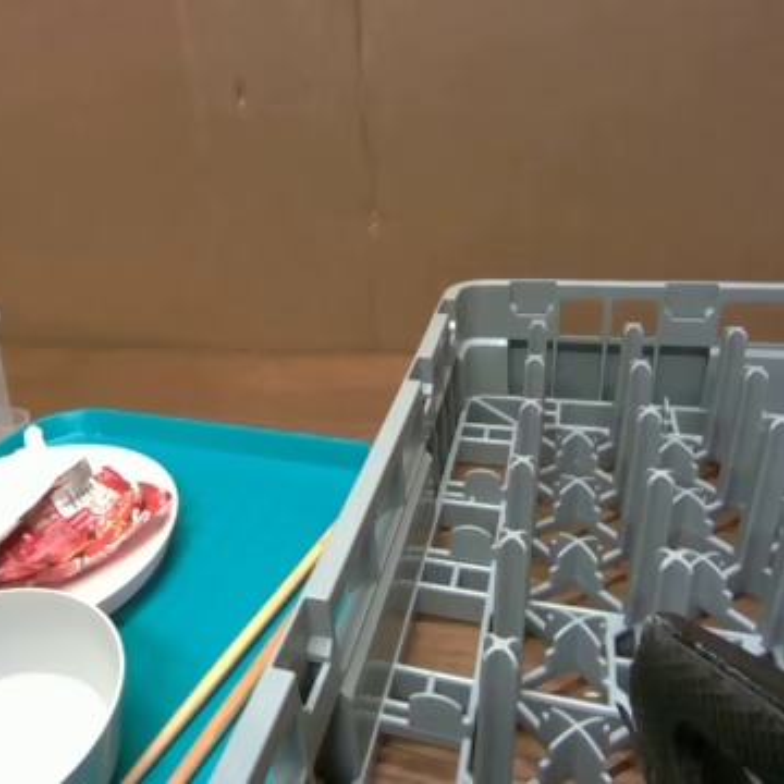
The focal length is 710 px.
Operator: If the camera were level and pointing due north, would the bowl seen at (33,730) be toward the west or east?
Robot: west
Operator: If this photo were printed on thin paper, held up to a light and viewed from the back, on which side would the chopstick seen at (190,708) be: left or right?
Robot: right
